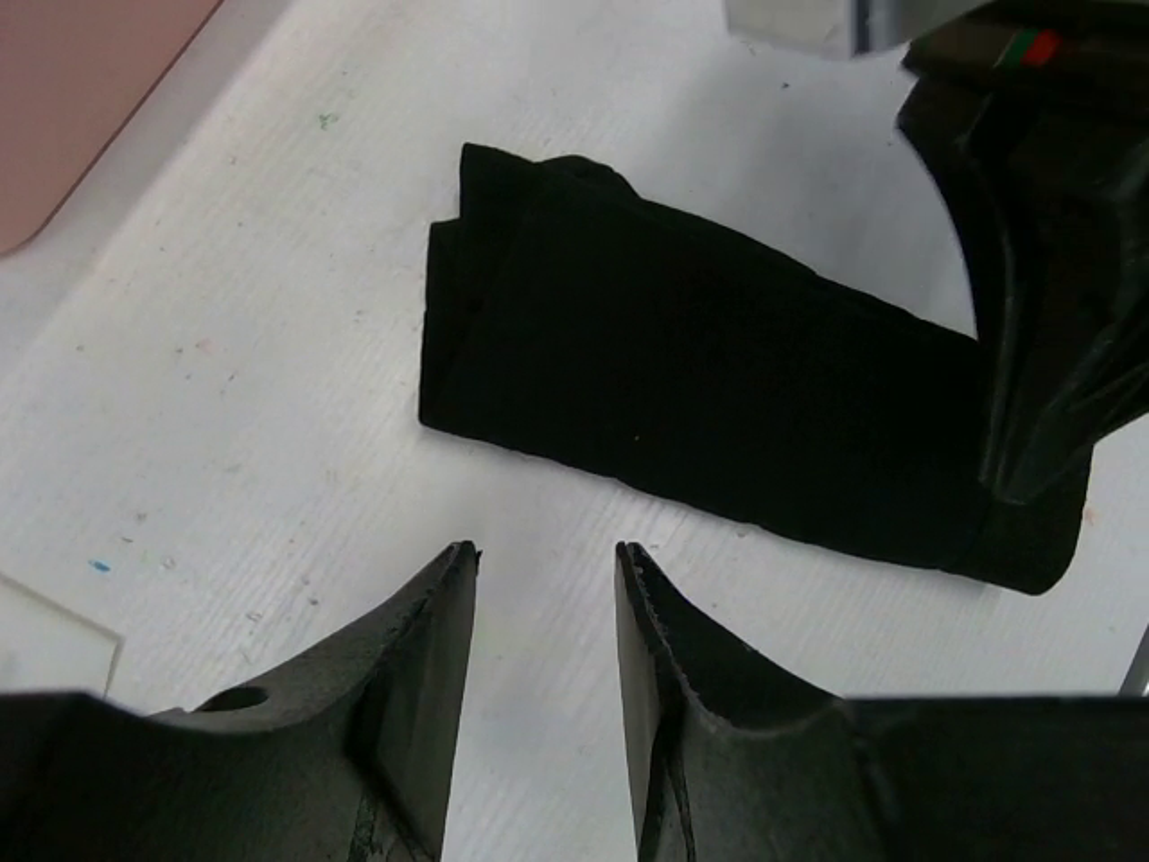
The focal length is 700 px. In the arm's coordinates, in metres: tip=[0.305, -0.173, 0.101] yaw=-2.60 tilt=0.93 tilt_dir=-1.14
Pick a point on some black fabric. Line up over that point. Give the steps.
Black fabric: at (613, 333)
Spot straight below the gripper: (516, 529)
Offset right in the image ≈ 0.030 m
Offset up in the image ≈ 0.066 m
Image right, in the arm's axes = (cos(yaw), sin(yaw)) = (cos(-2.60), sin(-2.60)) = (-0.857, -0.516)
Image up, in the arm's axes = (-sin(yaw), cos(yaw)) = (0.516, -0.857)
Move = offset right × image right + offset up × image up = 0.030 × (-0.857, -0.516) + 0.066 × (0.516, -0.857) = (0.008, -0.072) m
Goal = tip + move = (0.305, -0.173) + (0.008, -0.072) = (0.313, -0.245) m
Distance to move = √(0.008² + (-0.072)²) = 0.072 m
Lined up already (within 0.02 m)? 0.072 ≥ 0.02, so no
